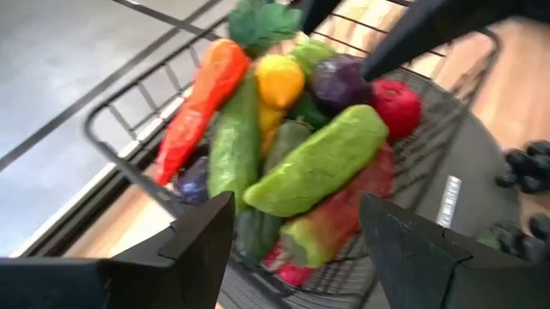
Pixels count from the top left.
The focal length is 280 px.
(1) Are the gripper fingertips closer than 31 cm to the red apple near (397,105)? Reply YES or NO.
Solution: YES
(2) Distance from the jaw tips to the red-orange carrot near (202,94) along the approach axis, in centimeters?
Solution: 14.5 cm
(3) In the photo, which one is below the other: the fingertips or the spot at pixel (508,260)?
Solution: the spot at pixel (508,260)
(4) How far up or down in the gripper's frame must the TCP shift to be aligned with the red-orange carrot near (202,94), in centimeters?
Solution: up 2.4 cm
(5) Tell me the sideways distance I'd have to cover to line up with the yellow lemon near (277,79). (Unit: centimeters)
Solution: left 1.0 cm
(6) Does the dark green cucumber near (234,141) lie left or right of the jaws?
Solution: left
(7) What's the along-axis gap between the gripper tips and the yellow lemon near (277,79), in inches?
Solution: 7.5 in
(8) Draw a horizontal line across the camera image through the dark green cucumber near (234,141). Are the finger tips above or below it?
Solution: below
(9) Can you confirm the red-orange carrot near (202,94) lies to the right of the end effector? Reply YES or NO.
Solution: NO
